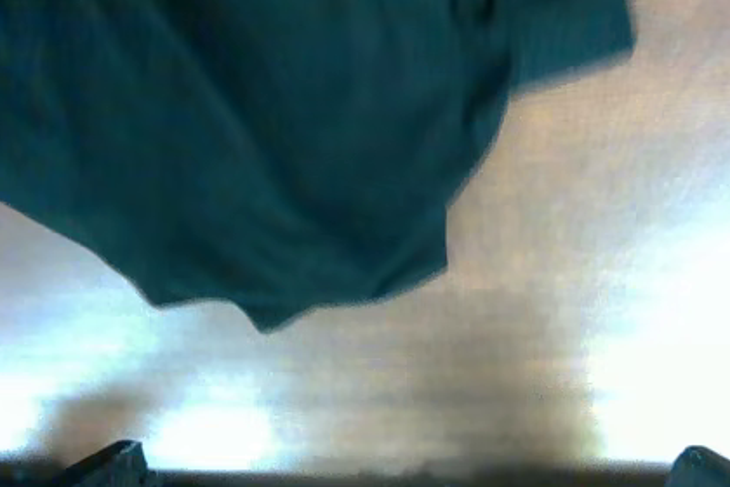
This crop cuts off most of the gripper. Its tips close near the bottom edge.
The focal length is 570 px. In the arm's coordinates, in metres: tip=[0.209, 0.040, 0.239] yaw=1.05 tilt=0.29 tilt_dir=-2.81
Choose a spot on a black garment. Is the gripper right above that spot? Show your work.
Black garment: pixel (226, 110)
Spot straight below the gripper: (506, 228)
Error right in the image ≈ -0.167 m
Error up in the image ≈ 0.067 m
Image right, in the arm's axes = (cos(yaw), sin(yaw)) = (cos(1.05), sin(1.05)) = (0.498, 0.867)
Image up, in the arm's axes = (-sin(yaw), cos(yaw)) = (-0.867, 0.498)
Move = error right · image right + error up · image up = -0.167 · (0.498, 0.867) + 0.067 · (-0.867, 0.498) = (-0.141, -0.111) m
Target = tip + move = (0.209, 0.040) + (-0.141, -0.111) = (0.068, -0.071) m
Distance to move = √((-0.141)² + (-0.111)²) = 0.179 m
Lined up (within 0.02 m)? 0.179 ≥ 0.02, so no
